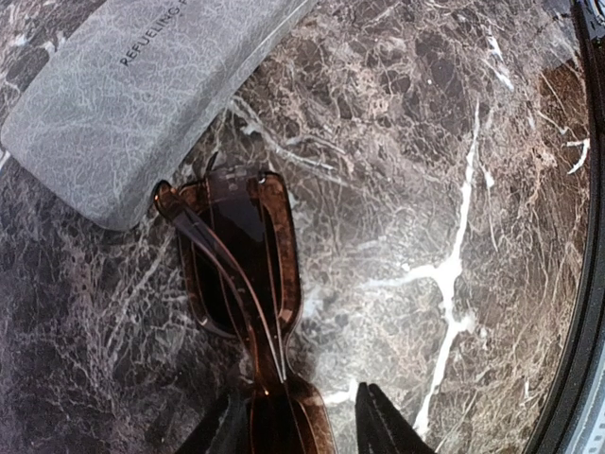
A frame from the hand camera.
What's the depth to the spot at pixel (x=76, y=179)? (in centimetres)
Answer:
About 8.6 centimetres.
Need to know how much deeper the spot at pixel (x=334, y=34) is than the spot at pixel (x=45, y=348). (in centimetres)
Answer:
About 4.0 centimetres.
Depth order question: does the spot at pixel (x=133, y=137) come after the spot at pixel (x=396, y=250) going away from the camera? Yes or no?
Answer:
No.
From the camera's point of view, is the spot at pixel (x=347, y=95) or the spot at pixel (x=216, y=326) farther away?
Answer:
The spot at pixel (x=347, y=95).
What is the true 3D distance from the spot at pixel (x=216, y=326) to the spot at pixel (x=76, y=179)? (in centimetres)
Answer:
About 7.3 centimetres.
